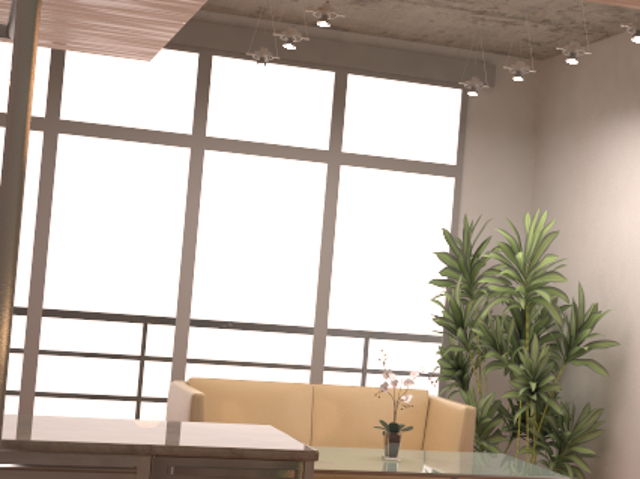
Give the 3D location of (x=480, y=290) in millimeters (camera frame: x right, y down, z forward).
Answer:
(1184, 379, 9749)

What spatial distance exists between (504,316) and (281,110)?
7.77 feet

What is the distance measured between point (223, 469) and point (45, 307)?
5170 mm

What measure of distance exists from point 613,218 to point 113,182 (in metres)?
3.52

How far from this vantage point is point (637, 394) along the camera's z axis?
27.6 feet

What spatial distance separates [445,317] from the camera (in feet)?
30.8

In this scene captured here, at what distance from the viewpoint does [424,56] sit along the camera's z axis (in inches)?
398

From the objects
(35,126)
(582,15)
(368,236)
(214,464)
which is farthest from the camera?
(368,236)

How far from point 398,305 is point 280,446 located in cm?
548

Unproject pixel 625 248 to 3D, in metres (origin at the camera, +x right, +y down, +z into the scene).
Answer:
(2.05, 0.06, 8.75)

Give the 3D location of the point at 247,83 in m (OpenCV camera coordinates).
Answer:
(-0.52, -1.14, 9.79)

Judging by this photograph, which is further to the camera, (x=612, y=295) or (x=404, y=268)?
(x=404, y=268)

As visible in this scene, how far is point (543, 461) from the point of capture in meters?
8.71

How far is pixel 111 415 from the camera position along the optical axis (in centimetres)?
951

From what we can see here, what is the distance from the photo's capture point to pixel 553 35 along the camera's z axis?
938 cm

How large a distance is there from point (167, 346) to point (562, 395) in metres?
2.86

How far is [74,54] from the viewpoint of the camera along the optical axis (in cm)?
949

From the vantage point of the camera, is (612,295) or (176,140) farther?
(176,140)

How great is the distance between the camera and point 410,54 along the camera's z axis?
10.1 metres

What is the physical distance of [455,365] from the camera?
9.54m

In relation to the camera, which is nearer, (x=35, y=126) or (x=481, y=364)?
(x=35, y=126)

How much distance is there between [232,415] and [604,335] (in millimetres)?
2580

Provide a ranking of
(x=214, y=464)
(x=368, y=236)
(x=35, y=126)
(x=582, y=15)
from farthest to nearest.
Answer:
(x=368, y=236) > (x=35, y=126) > (x=582, y=15) > (x=214, y=464)
